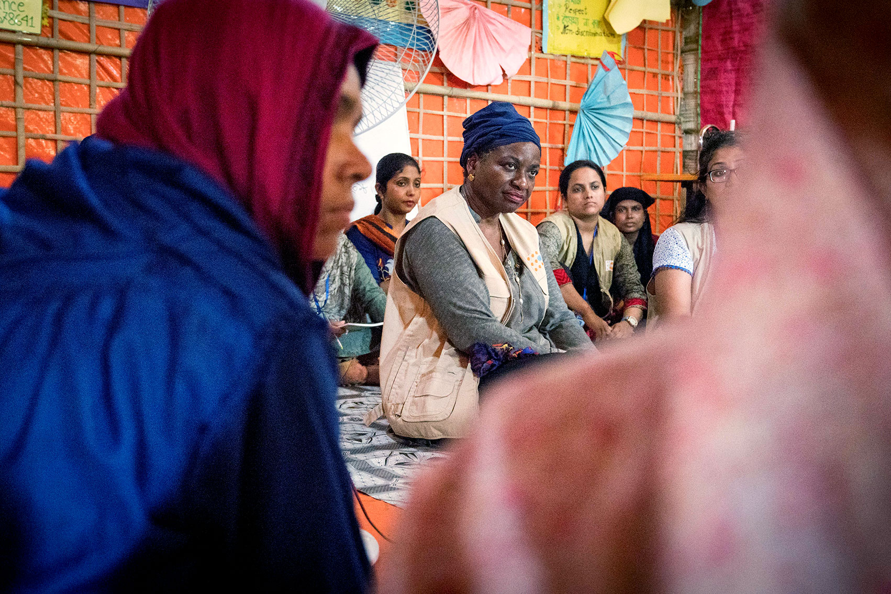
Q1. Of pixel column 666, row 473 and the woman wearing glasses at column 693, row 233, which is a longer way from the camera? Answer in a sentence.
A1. Of pixel column 666, row 473 and the woman wearing glasses at column 693, row 233, the one farther from the camera is the woman wearing glasses at column 693, row 233.

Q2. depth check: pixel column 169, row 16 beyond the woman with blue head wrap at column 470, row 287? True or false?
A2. false

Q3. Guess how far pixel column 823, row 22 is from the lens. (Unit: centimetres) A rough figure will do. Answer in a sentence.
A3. Pixel column 823, row 22 has a depth from the camera of 74 cm.

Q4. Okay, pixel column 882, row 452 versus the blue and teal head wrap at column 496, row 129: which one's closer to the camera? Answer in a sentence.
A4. When pixel column 882, row 452 and the blue and teal head wrap at column 496, row 129 are compared by distance to the camera, the closer is pixel column 882, row 452.

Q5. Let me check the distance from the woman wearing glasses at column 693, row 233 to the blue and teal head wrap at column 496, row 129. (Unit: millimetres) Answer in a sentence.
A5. A straight line from the woman wearing glasses at column 693, row 233 to the blue and teal head wrap at column 496, row 129 would be 624 mm long.

